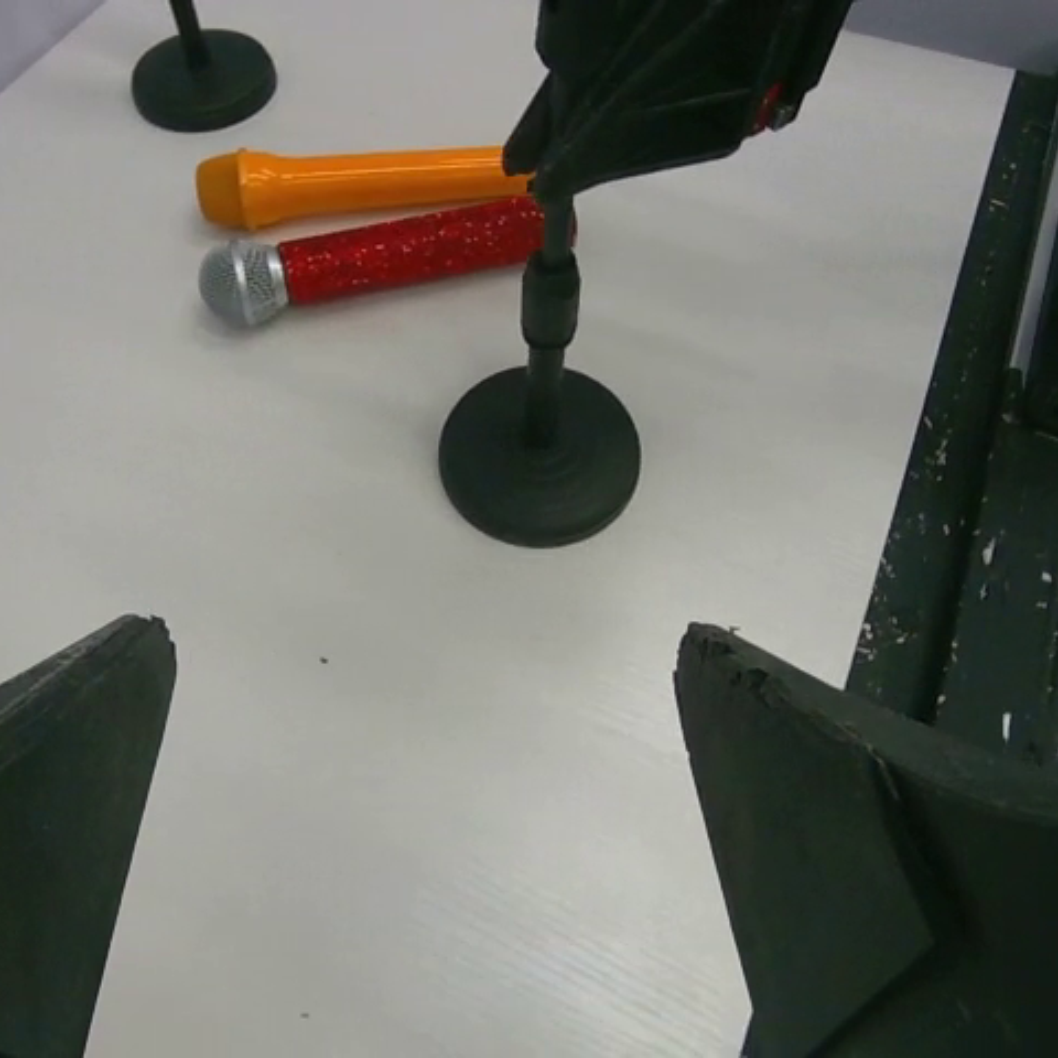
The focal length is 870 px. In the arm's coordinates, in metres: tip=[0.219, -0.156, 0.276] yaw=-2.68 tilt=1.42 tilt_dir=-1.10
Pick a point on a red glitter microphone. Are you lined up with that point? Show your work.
Red glitter microphone: pixel (250, 281)
Going straight down, the gripper lands at: (466, 885)
Offset right in the image: about -0.116 m
Offset up in the image: about 0.321 m
Image right, in the arm's axes = (cos(yaw), sin(yaw)) = (cos(-2.68), sin(-2.68)) = (-0.895, -0.445)
Image up, in the arm's axes = (-sin(yaw), cos(yaw)) = (0.445, -0.895)
Move = offset right * image right + offset up * image up = -0.116 * (-0.895, -0.445) + 0.321 * (0.445, -0.895) = (0.247, -0.236) m
Target = tip + move = (0.219, -0.156) + (0.247, -0.236) = (0.466, -0.392) m
Distance to move = sqrt(0.247^2 + (-0.236)^2) = 0.342 m
Lined up (within 0.02 m)? 0.342 >= 0.02, so no
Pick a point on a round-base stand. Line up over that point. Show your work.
Round-base stand: pixel (534, 497)
Going straight down, the gripper lands at: (466, 885)
Offset right in the image: about 0.040 m
Offset up in the image: about 0.189 m
Image right, in the arm's axes = (cos(yaw), sin(yaw)) = (cos(-2.68), sin(-2.68)) = (-0.895, -0.445)
Image up, in the arm's axes = (-sin(yaw), cos(yaw)) = (0.445, -0.895)
Move = offset right * image right + offset up * image up = 0.040 * (-0.895, -0.445) + 0.189 * (0.445, -0.895) = (0.048, -0.187) m
Target = tip + move = (0.219, -0.156) + (0.048, -0.187) = (0.267, -0.343) m
Distance to move = sqrt(0.048^2 + (-0.187)^2) = 0.193 m
Already lined up (within 0.02 m)? 0.193 >= 0.02, so no
